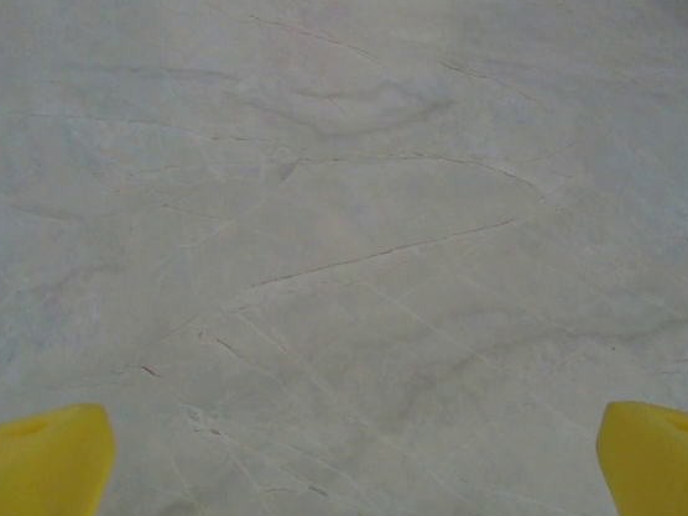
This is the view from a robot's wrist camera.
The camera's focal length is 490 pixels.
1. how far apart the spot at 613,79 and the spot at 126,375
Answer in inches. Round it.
10
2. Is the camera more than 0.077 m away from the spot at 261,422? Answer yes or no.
Yes
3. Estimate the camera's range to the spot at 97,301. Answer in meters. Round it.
0.15
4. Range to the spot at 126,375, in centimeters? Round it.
14
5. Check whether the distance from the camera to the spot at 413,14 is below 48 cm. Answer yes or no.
Yes
